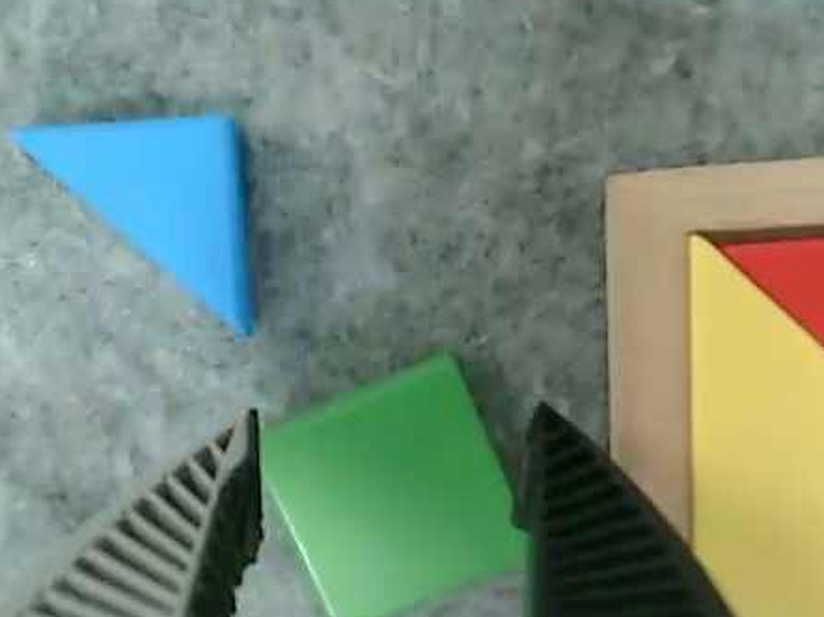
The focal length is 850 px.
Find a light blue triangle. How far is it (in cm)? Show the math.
Pixel: (161, 181)
Endpoints: (126, 238), (229, 118)
Apparent size = √((229 - 126)² + (238 - 118)²) = 158 px
Actual size ≈ 2.2 cm
Depth = focal length × actual size / apparent size = 850 × 2.2 / 158 = 11.8 cm
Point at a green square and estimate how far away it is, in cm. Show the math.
Pixel: (384, 479)
Endpoints: (295, 539), (492, 455)
Apparent size = √((492 - 295)² + (539 - 455)²) = 214 px
Actual size ≈ 3.2 cm
Depth = focal length × actual size / apparent size = 850 × 3.2 / 214 = 12.7 cm
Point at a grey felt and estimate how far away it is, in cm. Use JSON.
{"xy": [439, 60], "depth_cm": 12.0}
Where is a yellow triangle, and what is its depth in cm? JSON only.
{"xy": [821, 494], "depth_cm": 11.8}
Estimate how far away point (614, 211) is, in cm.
11.6
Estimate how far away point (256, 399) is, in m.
0.132
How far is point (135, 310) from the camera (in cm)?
13.1
